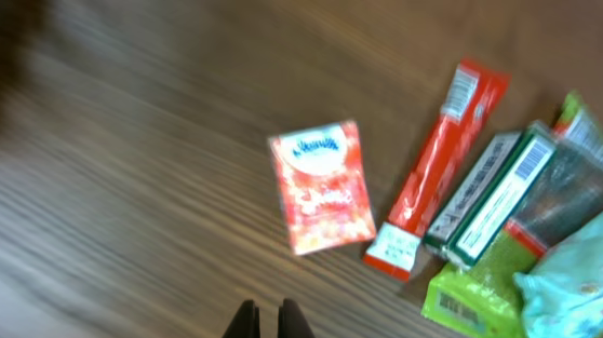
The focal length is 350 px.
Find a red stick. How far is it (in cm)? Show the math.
Location: (438, 167)
Edges: (385, 272), (486, 69)
Size in pixels = sqrt((486 - 385)**2 + (272 - 69)**2) = 227 px
True size ~ 15.4 cm
Distance from the camera = focal length * true size / size in pixels = 350 * 15.4 / 227 = 23.7 cm
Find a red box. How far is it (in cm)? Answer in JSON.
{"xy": [321, 186], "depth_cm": 21.5}
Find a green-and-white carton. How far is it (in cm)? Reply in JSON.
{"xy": [491, 194], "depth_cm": 21.4}
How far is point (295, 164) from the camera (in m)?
0.210
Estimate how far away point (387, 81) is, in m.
0.233
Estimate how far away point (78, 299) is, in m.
0.227
